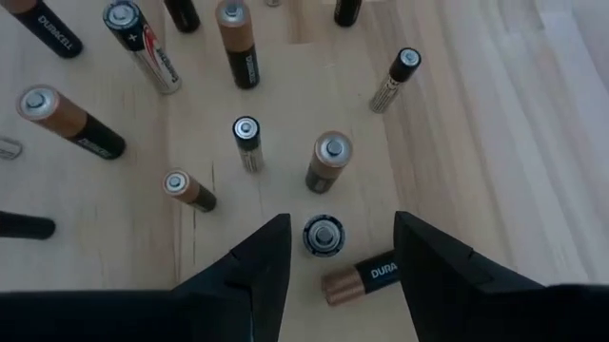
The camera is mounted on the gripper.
If you crop this photo from the top edge downward, is the silver battery seen at [245, 126] the last of the two to be cut away, compared with the copper battery seen at [185, 189]?

no

Would a small rightward shift of the gripper, as seen by the wrist camera, take it away from or toward the copper battery seen at [185, 189]?

away from

The copper battery seen at [185, 189] lands on which side, right or left, if the image is flipped top-to-bottom?

left

In pixel coordinates where y counts downward from the top row, which of the silver battery seen at [245, 126] or the copper battery seen at [185, 189] has the smaller y value?

the silver battery

